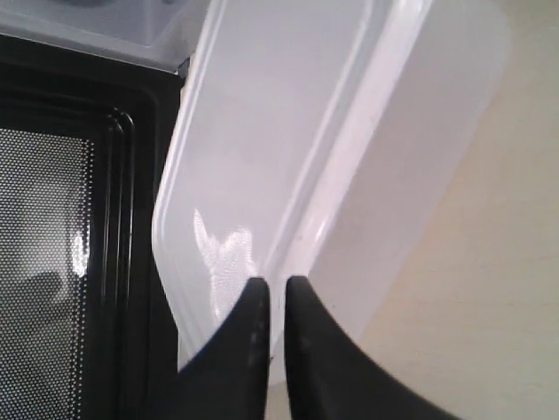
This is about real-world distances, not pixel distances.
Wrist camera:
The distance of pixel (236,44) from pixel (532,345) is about 171 millimetres.
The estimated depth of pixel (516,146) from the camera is 147 millimetres.
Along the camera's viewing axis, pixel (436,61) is 176 millimetres out.
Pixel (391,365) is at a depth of 185 millimetres.
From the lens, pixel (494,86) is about 155 millimetres away.
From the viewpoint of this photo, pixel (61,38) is 317 millimetres away.
